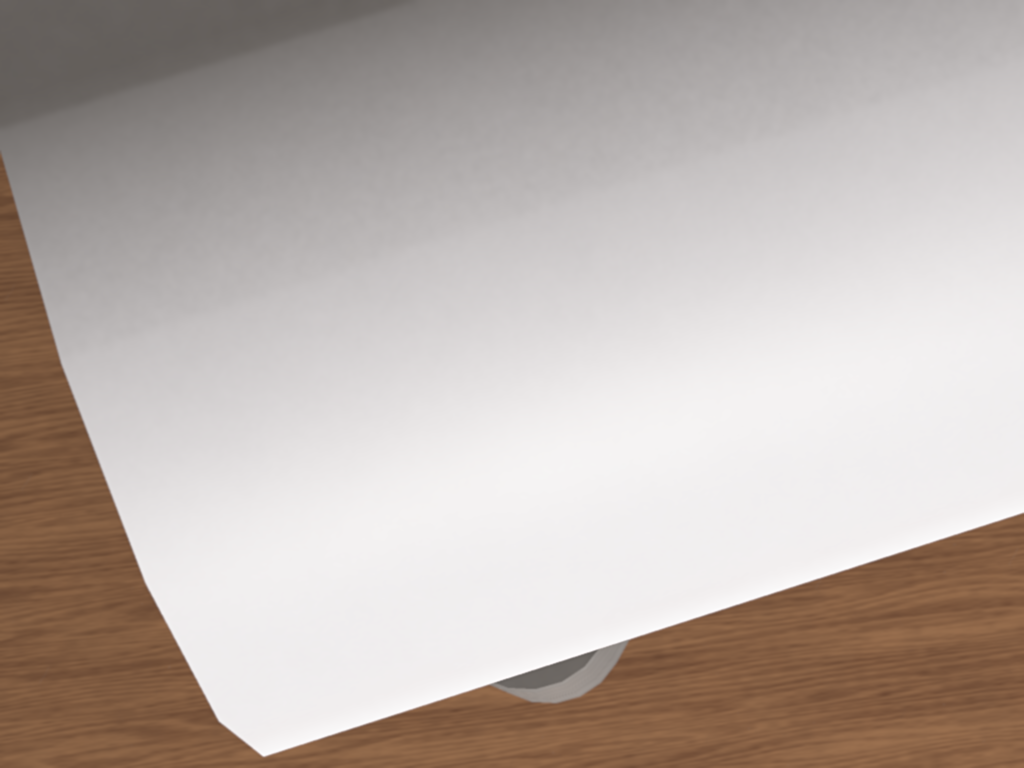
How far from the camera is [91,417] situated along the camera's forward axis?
17.8cm

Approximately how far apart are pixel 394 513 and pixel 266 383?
0.72 inches

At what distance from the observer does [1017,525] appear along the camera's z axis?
162.1 centimetres

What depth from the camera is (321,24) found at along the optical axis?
0.593 feet

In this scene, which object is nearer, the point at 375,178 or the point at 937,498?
the point at 375,178

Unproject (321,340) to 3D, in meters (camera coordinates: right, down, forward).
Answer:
(-0.018, -0.004, 0.178)

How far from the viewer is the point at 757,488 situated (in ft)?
0.640

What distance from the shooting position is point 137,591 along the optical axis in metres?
1.619

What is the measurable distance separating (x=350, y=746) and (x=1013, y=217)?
1466mm

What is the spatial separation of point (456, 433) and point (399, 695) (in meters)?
0.044

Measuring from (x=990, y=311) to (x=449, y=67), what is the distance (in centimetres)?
5.8

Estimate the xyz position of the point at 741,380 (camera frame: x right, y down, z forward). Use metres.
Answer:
(0.023, 0.000, 0.185)

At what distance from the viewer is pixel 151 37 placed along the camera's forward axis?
0.183 m

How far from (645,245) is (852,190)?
2.1 cm

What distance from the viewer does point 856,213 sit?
0.181 metres

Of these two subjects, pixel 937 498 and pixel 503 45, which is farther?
pixel 937 498

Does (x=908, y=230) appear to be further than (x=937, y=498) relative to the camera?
No

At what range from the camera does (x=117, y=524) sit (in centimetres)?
162.6

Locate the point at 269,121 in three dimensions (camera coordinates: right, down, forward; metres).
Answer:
(-0.023, -0.025, 0.179)

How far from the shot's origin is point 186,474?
0.593ft

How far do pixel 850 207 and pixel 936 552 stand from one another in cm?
148.4
